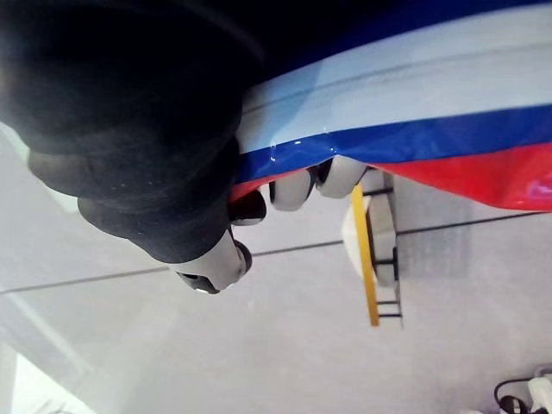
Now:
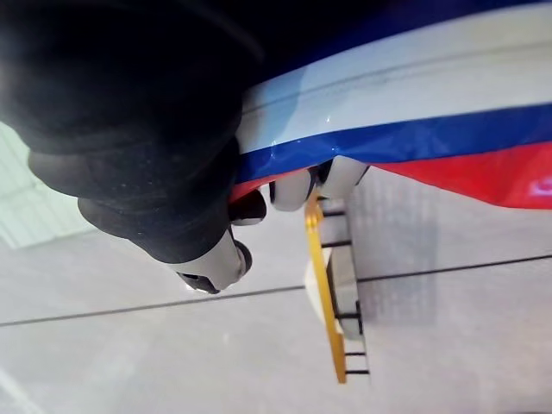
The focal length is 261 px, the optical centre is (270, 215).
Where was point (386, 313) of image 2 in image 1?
[418, 266]
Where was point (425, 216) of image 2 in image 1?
hidden
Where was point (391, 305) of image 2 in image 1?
[423, 258]
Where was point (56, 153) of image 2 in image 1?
on the gripper
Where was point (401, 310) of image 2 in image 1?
[433, 263]
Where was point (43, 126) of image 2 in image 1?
on the gripper
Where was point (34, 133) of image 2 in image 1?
on the gripper
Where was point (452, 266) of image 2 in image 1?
[488, 218]
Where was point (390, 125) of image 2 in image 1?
on the gripper
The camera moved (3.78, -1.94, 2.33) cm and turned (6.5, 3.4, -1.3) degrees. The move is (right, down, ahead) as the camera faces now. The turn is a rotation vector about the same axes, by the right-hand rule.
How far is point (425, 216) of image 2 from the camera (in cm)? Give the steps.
In image 1: hidden, so can't triangulate
Depth by eye ≈ 38.5 cm
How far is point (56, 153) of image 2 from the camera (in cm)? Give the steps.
In image 1: it moves with the camera, so can't triangulate
Depth by eye ≈ 5.0 cm
